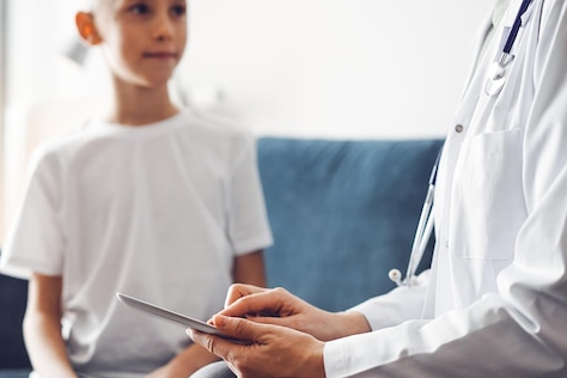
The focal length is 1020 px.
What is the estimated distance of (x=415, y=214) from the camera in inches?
73.9

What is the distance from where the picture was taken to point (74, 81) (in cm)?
343

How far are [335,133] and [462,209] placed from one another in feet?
4.53

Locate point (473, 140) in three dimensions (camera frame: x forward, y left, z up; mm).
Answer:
(1106, -204, 52)

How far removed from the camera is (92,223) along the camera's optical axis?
1.82 metres

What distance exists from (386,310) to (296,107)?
4.40ft

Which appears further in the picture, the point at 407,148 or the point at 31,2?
the point at 31,2

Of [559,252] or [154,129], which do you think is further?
[154,129]

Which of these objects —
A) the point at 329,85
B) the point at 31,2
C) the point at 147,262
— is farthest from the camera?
the point at 31,2

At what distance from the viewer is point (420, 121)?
2254 mm

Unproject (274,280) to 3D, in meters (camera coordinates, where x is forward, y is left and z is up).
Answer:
(2.11, 0.02, -0.19)

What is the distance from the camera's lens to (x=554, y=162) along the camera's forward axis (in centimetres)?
98

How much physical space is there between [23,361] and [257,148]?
2.26ft

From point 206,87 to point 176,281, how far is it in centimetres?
120

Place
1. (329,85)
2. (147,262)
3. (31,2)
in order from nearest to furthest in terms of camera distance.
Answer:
(147,262) → (329,85) → (31,2)

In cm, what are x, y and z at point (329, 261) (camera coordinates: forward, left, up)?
(200, -9, -14)

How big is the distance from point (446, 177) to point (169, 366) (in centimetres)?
66

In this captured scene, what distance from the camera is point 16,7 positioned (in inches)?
137

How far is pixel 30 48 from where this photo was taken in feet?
11.4

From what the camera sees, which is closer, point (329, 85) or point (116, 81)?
point (116, 81)

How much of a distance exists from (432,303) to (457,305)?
15cm

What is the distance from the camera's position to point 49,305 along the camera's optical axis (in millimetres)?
1823

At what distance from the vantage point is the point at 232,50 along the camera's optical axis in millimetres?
2827
